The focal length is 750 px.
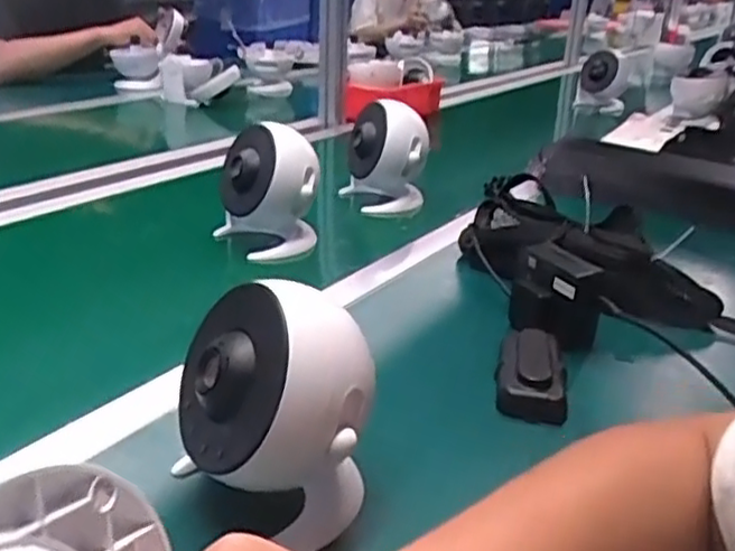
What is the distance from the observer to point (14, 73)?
1.76 meters

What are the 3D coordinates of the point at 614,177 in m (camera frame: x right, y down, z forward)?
(0.339, -0.135, 1.029)

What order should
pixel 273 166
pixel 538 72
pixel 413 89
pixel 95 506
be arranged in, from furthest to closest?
pixel 538 72
pixel 413 89
pixel 273 166
pixel 95 506

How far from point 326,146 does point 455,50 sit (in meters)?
1.40

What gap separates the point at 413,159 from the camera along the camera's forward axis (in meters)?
0.95

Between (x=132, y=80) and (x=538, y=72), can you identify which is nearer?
(x=132, y=80)

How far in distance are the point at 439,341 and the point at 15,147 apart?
1451 mm

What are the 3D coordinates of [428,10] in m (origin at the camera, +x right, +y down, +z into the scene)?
(0.213, -0.925, 2.619)

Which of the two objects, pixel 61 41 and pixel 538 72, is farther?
pixel 538 72

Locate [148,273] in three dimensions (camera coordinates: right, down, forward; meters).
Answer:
(-0.264, -0.002, 0.905)

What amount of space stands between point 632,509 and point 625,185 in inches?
30.32

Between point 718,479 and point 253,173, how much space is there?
1.919 feet

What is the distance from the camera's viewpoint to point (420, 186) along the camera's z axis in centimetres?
105.7

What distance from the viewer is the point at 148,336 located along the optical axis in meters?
0.94

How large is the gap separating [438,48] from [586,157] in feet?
5.35

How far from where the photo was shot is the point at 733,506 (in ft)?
1.05

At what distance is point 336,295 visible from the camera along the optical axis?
78.3 cm

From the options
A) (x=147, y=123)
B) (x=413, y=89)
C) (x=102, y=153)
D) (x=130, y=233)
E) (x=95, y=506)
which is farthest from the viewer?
(x=102, y=153)

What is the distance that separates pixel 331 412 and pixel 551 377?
22.1 centimetres

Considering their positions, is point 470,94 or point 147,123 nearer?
point 147,123

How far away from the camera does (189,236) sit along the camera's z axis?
34.56 inches

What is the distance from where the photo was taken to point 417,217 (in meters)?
0.99

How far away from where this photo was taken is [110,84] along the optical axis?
5.570 feet
